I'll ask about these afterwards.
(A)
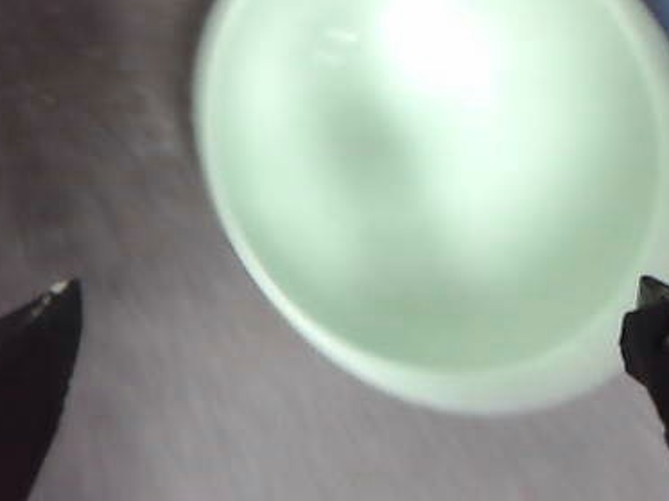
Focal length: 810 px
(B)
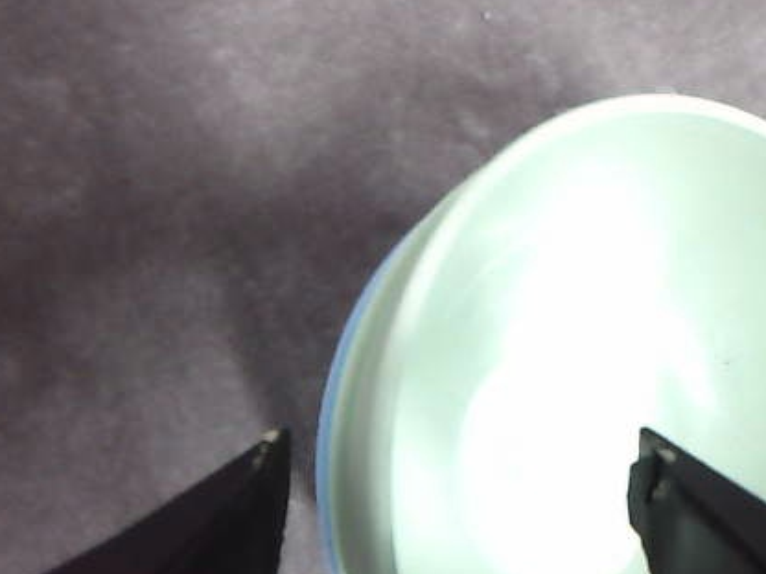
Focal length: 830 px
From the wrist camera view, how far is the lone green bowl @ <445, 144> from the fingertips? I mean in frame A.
approx 139 millimeters
